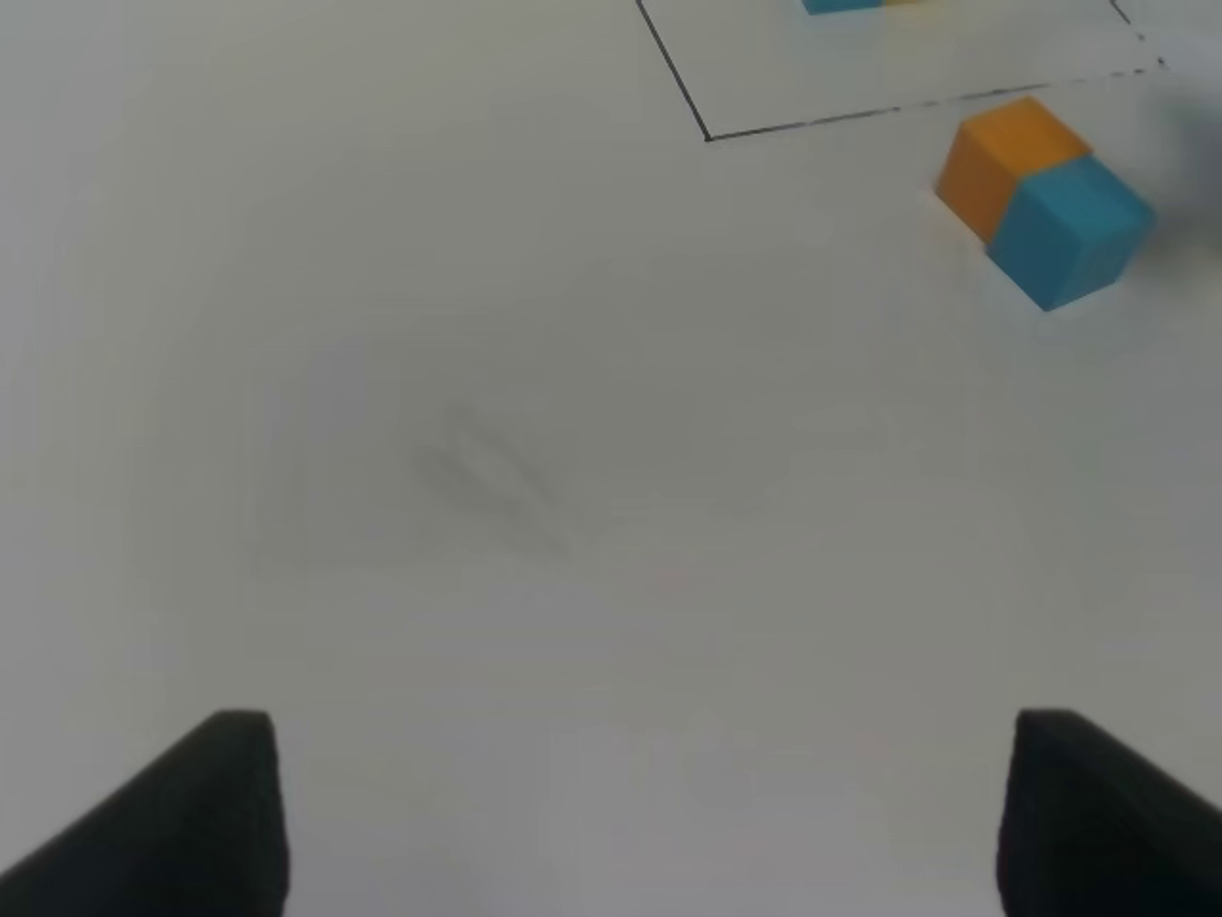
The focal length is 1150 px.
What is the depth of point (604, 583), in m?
0.391
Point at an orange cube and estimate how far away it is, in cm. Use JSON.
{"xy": [1012, 142], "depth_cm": 47.5}
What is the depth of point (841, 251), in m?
0.485
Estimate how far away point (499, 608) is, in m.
0.383
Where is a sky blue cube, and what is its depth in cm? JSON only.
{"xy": [1075, 224], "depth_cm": 44.5}
